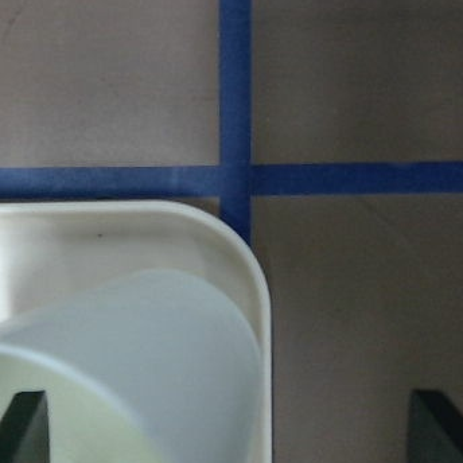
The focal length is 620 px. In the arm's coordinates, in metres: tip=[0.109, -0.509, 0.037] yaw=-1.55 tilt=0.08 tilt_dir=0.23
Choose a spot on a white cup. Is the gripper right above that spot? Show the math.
White cup: at (117, 357)
Going straight down, the gripper lands at: (232, 391)
Gap right in the image ≈ -0.029 m
Gap up in the image ≈ 0.016 m
Image right, in the arm's axes = (cos(yaw), sin(yaw)) = (cos(-1.55), sin(-1.55)) = (0.021, -1.000)
Image up, in the arm's axes = (-sin(yaw), cos(yaw)) = (1.000, 0.021)
Move = gap right × image right + gap up × image up = -0.029 × (0.021, -1.000) + 0.016 × (1.000, 0.021) = (0.015, 0.029) m
Goal = tip + move = (0.109, -0.509) + (0.015, 0.029) = (0.124, -0.480) m
Length of the move = √(0.015² + 0.029²) = 0.033 m
Lined up (within 0.02 m)? 0.033 ≥ 0.02, so no
